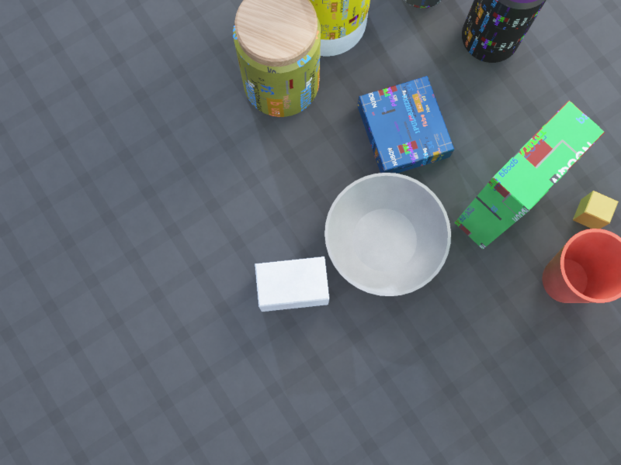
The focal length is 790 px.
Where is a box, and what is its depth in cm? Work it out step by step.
Pixel: (529, 174)
Opposite edges: (510, 159), (545, 192)
Size in pixels = sqrt((545 - 510)^2 + (192 - 159)^2) = 48 px
Physical size: about 3.9 cm
Distance from the camera = focal length * physical size / size in pixels = 790 * 3.9 / 48 = 64.2 cm
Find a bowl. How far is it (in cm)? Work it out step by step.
Pixel: (387, 234)
Opposite edges: (324, 234), (450, 234)
Size in pixels = 450 - 324 = 126 px
Physical size: about 12.3 cm
Distance from the camera = focal length * physical size / size in pixels = 790 * 12.3 / 126 = 77.1 cm
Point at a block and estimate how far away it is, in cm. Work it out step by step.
Pixel: (292, 284)
Opposite edges: (257, 288), (326, 280)
Size in pixels = sqrt((326 - 257)^2 + (288 - 280)^2) = 69 px
Physical size: about 6.6 cm
Distance from the camera = focal length * physical size / size in pixels = 790 * 6.6 / 69 = 75.6 cm
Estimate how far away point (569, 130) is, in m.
0.650
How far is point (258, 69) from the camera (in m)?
0.716
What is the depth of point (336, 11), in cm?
75.0
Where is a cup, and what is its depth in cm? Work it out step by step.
Pixel: (586, 269)
Opposite edges: (581, 231), (581, 302)
Size in pixels = 302 - 231 = 71 px
Physical size: about 6.5 cm
Distance from the camera = focal length * physical size / size in pixels = 790 * 6.5 / 71 = 72.3 cm
